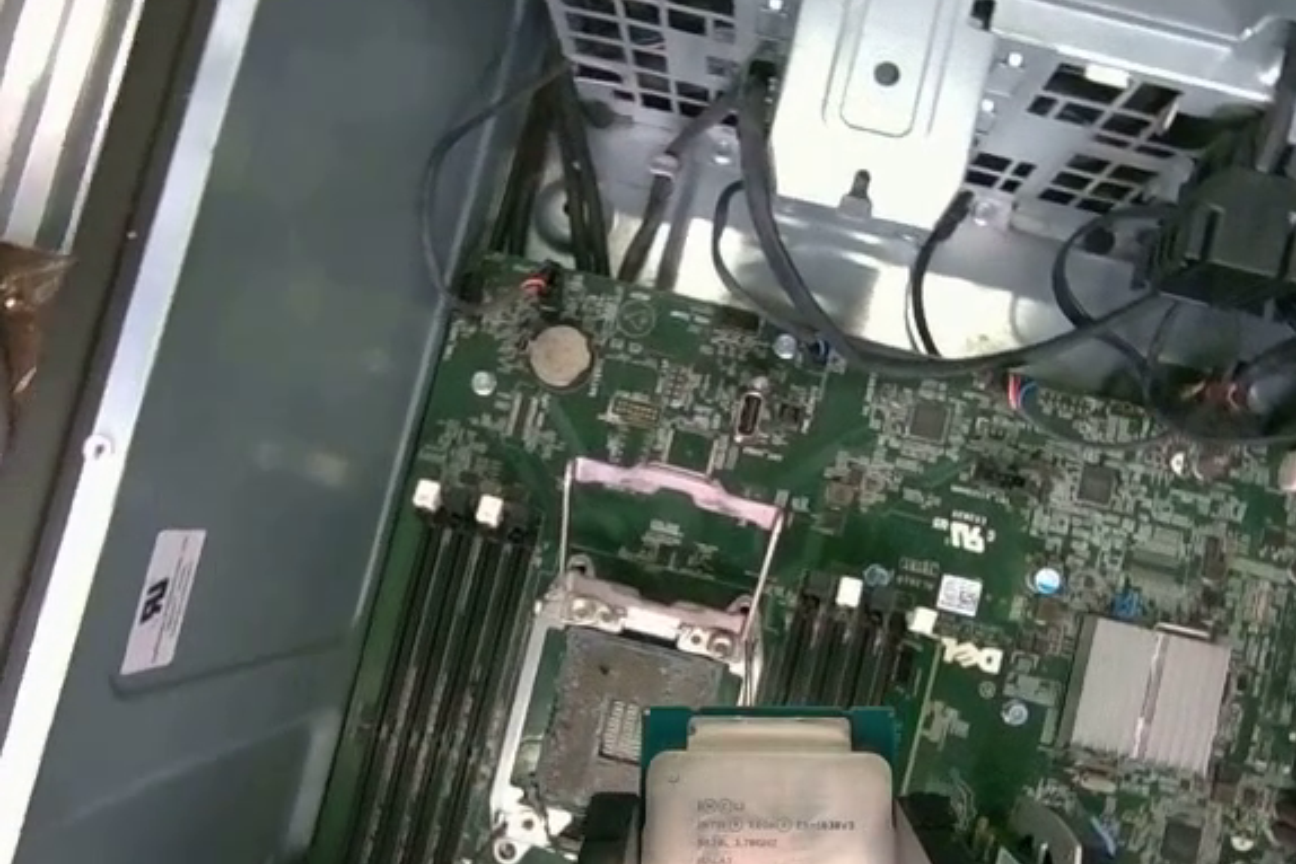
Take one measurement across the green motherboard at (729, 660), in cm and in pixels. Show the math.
True span ~ 30.1 cm
Endpoints: (380, 583), (1286, 784)
Apparent span = sqrt((1286 - 380)**2 + (784 - 583)**2) = 928 px
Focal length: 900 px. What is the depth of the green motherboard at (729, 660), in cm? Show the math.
Depth = focal length * true span / apparent span = 900 * 30.1 / 928 = 29.2 cm
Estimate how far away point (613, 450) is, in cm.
29.6
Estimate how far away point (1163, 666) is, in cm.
27.9
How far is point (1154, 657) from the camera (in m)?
0.28
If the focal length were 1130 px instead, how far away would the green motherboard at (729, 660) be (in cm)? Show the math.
Depth = focal length * true span / apparent span = 1130 * 30.1 / 928 = 36.7 cm
